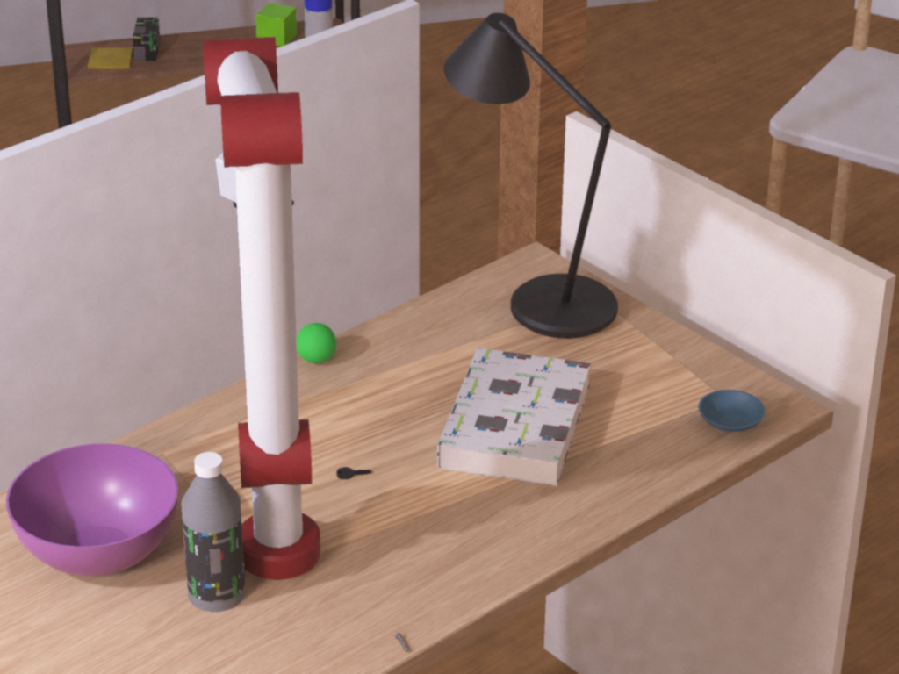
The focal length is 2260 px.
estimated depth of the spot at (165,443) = 9.3ft
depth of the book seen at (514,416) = 9.3ft
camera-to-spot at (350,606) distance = 8.4ft
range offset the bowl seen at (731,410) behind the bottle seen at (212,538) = 1.3ft
